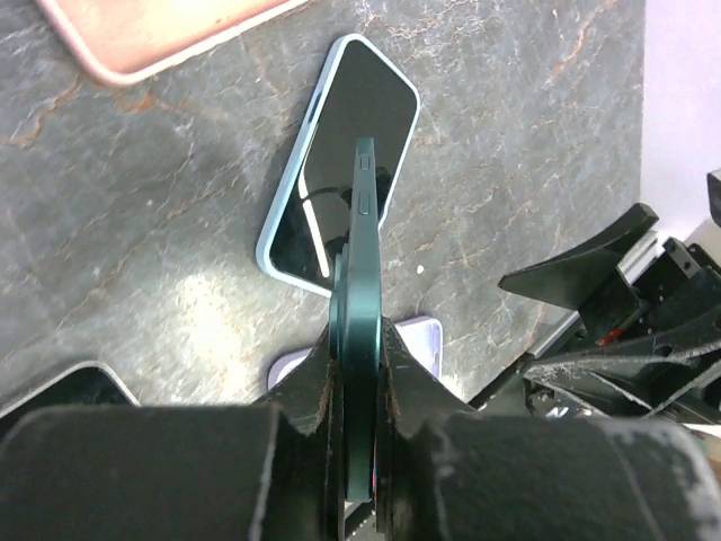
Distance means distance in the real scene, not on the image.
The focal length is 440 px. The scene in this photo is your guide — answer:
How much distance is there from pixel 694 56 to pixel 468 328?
0.494 metres

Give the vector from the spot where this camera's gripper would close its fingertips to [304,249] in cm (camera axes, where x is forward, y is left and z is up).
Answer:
(10.8, 3.4, 3.2)

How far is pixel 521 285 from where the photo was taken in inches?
14.07

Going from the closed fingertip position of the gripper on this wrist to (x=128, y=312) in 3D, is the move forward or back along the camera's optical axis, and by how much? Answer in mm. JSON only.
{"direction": "forward", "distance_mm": 62}

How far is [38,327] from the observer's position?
0.188m

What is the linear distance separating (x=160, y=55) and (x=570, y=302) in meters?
0.337

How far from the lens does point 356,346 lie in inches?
3.85

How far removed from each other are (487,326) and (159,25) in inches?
13.48

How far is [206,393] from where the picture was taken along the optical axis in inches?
9.58

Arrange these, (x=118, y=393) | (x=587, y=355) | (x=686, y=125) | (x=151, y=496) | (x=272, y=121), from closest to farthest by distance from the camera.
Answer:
(x=151, y=496)
(x=118, y=393)
(x=272, y=121)
(x=587, y=355)
(x=686, y=125)

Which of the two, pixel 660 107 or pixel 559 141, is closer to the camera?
pixel 559 141

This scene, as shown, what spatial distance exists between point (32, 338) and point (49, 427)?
19.5 centimetres

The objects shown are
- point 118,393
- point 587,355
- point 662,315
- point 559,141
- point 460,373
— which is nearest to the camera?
point 118,393

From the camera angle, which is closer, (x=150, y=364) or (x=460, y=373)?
(x=150, y=364)

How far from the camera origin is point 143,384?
8.68 inches

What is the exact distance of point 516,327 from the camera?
454 mm

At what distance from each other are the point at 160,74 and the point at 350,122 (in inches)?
4.15

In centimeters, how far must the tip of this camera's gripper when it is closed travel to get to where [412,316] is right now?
20.1

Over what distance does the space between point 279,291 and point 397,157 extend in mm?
117

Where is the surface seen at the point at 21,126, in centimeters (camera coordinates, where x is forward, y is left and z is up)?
(17.5, 13.8, 5.8)

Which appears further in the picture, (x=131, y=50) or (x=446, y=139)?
(x=446, y=139)

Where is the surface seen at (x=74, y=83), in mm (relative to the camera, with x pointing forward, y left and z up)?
(184, 123, 79)

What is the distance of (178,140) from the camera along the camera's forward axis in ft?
0.702

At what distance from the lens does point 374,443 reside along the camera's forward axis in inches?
4.16

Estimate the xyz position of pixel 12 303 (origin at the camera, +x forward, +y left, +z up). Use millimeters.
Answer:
(181, 147, -13)

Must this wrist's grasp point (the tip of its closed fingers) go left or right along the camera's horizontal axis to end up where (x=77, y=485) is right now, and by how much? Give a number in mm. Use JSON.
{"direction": "left", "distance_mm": 19}

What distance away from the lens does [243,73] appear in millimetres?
230
